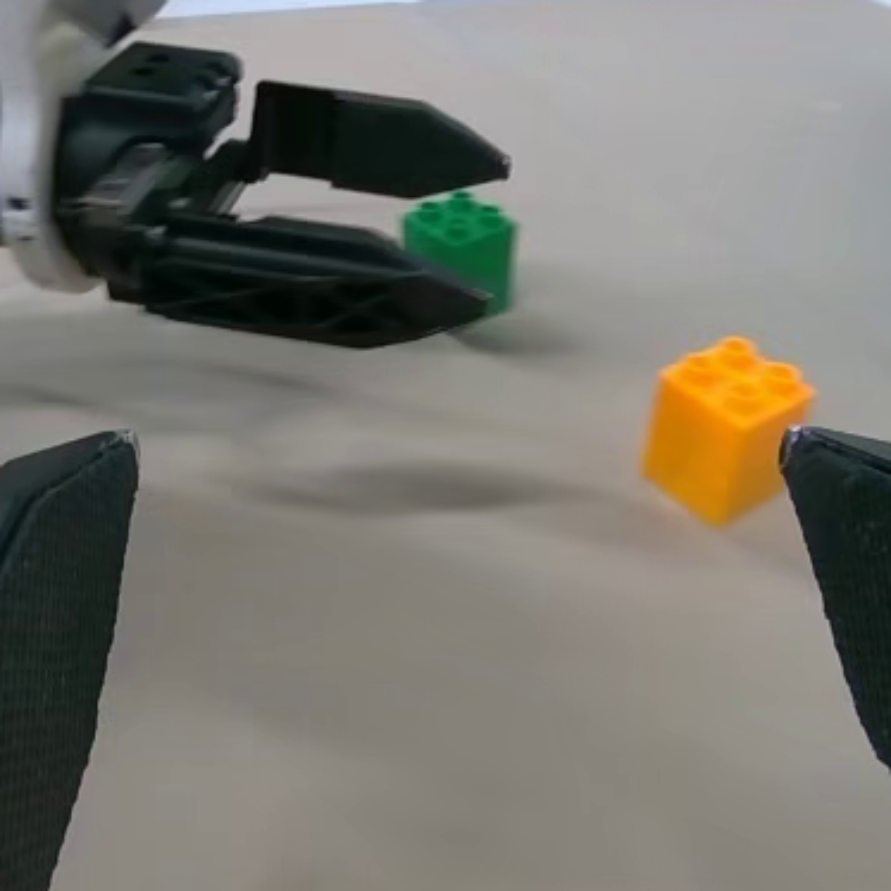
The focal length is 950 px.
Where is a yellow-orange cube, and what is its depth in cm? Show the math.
Position in the image: (725, 401)
Edge pixels: (693, 510), (752, 344)
Size in pixels = sqrt((752 - 693)**2 + (510 - 344)**2) = 176 px
Actual size ~ 4.9 cm
Distance from the camera = focal length * actual size / size in pixels = 950 * 4.9 / 176 = 26.4 cm
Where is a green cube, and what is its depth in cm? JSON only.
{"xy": [460, 232], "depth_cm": 32.7}
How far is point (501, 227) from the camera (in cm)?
32.7
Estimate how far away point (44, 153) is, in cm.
22.8
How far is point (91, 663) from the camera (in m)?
0.085
